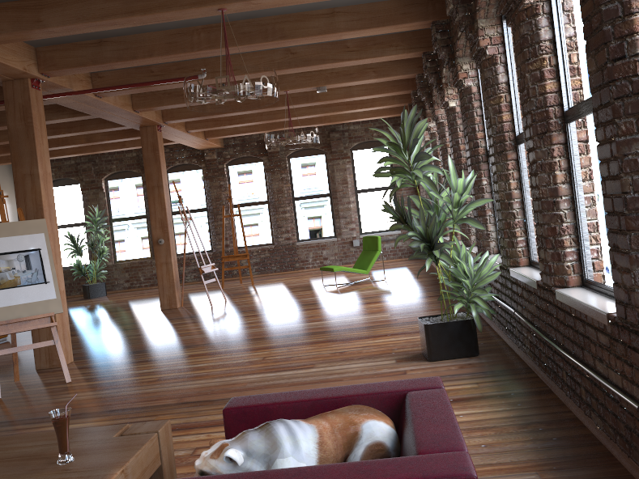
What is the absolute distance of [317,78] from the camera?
1026 cm

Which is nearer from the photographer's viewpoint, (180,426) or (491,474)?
(491,474)

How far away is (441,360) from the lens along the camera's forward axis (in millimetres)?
5832

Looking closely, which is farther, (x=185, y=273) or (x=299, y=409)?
(x=185, y=273)

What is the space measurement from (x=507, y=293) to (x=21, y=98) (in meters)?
5.35

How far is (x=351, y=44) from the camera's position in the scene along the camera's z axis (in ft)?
28.7

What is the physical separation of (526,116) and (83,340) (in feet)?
23.2

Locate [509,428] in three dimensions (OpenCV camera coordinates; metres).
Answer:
(1.05, 1.04, 3.98)

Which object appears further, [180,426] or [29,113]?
[29,113]

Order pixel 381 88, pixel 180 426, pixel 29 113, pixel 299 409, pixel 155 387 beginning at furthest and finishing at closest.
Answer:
pixel 381 88 → pixel 29 113 → pixel 155 387 → pixel 180 426 → pixel 299 409

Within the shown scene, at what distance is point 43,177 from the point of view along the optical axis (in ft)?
25.2

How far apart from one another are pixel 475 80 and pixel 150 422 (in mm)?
5288

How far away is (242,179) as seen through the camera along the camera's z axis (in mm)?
16968

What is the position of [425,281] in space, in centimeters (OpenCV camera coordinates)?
(172, 69, 1160)

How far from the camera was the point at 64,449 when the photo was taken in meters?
2.50

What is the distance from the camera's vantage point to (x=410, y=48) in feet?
28.5

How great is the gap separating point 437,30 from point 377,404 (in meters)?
5.36

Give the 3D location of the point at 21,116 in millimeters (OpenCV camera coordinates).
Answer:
(-3149, -1298, 7608)

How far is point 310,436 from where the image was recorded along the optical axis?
2.40m

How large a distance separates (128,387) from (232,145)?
1102 cm

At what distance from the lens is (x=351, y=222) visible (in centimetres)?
1662

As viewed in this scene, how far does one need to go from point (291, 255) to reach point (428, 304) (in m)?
8.00

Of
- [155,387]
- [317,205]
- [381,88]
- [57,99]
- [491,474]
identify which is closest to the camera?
[491,474]
